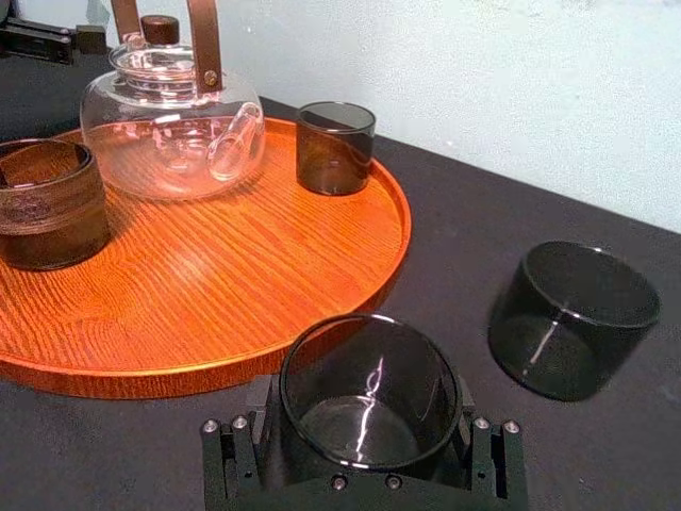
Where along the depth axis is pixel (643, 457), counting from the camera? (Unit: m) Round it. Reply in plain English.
Pixel (643, 457) sits about 0.20 m away.
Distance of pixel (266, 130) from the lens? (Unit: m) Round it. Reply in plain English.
The depth is 0.45 m.
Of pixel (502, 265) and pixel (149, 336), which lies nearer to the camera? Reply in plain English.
I'd say pixel (149, 336).
